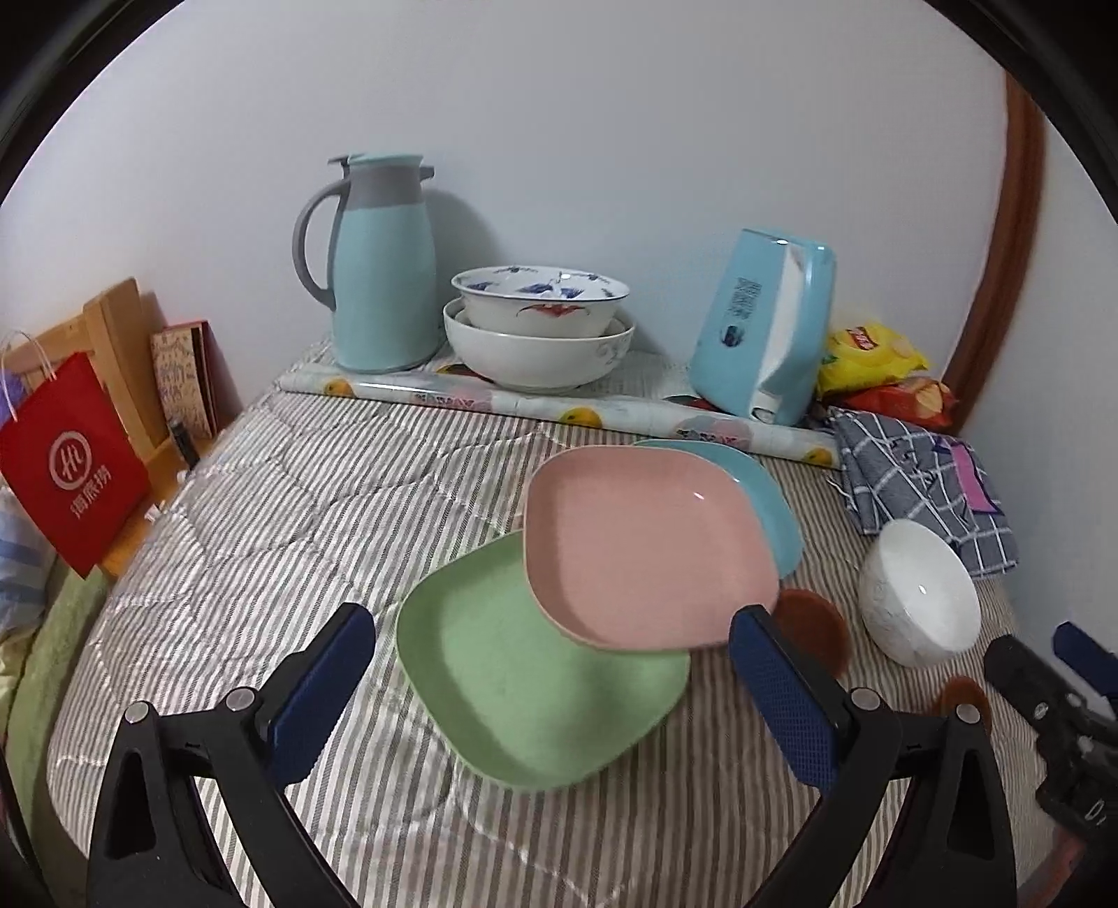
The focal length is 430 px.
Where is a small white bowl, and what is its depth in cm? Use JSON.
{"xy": [522, 364], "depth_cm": 36.3}
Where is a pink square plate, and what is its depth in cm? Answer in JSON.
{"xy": [646, 547], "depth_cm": 26.0}
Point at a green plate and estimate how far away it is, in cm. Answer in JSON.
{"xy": [533, 707], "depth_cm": 21.3}
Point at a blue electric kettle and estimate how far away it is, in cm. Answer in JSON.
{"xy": [382, 297], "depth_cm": 38.8}
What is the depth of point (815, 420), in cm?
44.0
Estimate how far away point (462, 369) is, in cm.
45.9
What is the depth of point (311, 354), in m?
0.476
